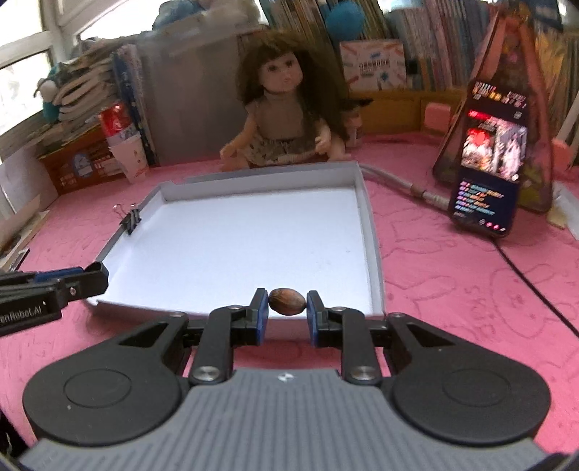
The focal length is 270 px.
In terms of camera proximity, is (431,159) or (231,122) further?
(231,122)

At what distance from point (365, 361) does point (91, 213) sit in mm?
584

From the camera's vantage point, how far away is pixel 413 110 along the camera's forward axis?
430 mm

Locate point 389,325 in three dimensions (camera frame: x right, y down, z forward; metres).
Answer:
(0.035, 0.032, 0.083)

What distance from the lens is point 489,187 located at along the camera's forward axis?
8.86 inches

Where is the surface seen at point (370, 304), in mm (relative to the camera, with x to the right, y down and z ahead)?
(69, 61, 209)

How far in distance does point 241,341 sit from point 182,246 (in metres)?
0.246

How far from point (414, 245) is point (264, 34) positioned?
0.359m

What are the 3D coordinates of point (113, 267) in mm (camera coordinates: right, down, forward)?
(-214, 45, 283)

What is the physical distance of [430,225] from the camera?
10.70 inches

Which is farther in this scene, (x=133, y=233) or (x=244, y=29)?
(x=244, y=29)

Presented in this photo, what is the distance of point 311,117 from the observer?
40.3 cm

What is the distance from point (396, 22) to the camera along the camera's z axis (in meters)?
0.364

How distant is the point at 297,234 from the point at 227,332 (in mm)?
221

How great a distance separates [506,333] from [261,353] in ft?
0.673

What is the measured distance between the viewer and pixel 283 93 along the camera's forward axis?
0.386m

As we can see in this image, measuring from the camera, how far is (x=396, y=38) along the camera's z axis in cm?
39.0

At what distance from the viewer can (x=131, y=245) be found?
322mm

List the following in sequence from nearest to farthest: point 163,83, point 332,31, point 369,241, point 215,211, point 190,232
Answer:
1. point 369,241
2. point 190,232
3. point 215,211
4. point 332,31
5. point 163,83

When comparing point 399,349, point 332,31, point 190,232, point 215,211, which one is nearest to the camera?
point 399,349

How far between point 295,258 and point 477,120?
25.0cm

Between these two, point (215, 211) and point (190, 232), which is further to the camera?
point (215, 211)

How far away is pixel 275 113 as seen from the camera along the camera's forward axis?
411mm
